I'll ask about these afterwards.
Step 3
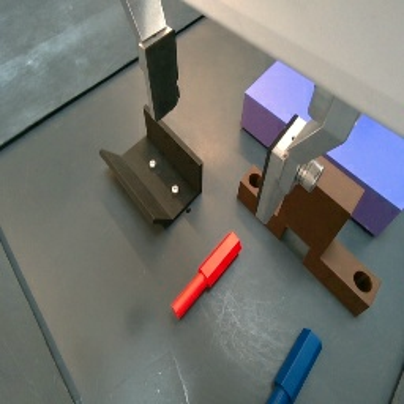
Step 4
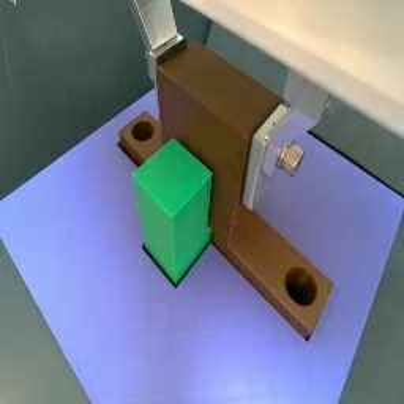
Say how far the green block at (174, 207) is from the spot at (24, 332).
around 159 mm
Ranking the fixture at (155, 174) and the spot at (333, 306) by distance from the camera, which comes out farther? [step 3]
the fixture at (155, 174)
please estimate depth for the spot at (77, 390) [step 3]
around 249 mm
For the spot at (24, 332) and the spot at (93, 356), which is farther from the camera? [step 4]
the spot at (24, 332)
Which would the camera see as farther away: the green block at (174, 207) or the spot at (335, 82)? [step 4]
the green block at (174, 207)
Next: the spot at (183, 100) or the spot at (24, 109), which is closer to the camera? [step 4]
the spot at (183, 100)
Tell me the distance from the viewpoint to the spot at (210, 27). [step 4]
around 373 mm
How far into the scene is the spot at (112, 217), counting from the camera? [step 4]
around 177 mm
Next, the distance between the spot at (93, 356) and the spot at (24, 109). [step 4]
around 203 mm
